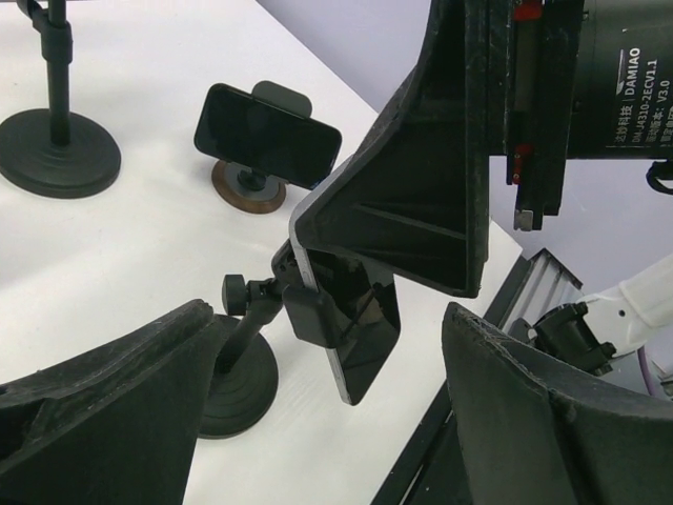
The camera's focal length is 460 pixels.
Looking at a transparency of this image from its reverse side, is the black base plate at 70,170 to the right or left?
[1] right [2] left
1
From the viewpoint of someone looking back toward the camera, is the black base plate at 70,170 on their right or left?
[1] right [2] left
1
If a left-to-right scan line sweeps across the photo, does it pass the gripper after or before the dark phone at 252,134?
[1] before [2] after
2
